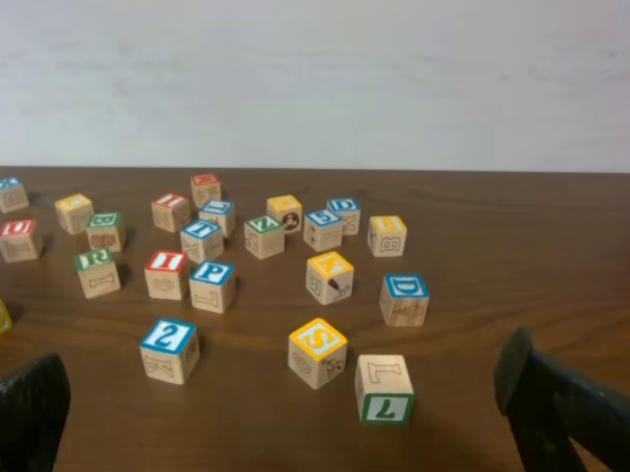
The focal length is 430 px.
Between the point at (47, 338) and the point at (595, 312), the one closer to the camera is the point at (47, 338).
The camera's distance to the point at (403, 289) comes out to 336 millimeters.
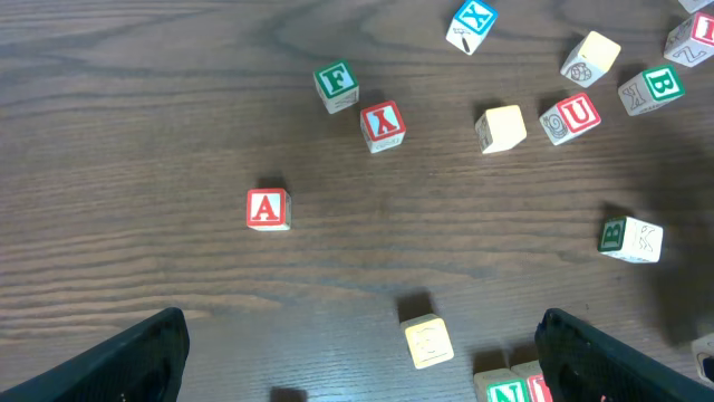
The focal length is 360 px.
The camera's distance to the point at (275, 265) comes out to 307 millimeters.
